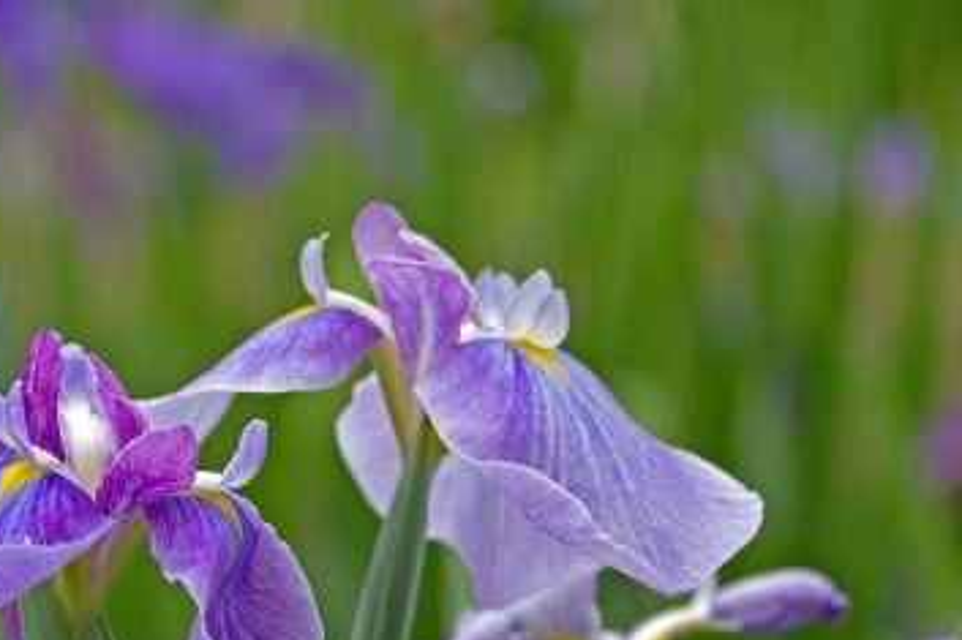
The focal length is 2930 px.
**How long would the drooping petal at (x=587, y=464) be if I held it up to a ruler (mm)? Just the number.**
88

